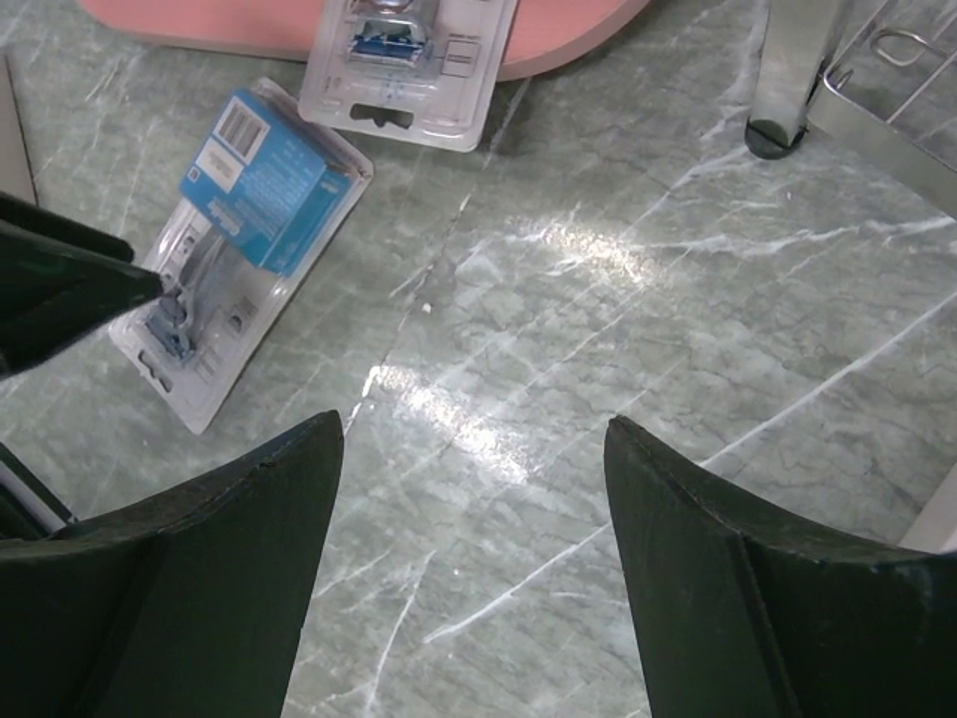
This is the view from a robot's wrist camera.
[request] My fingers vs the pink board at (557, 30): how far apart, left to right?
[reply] 33 mm to the right.
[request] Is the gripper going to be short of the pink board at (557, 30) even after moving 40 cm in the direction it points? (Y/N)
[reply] N.
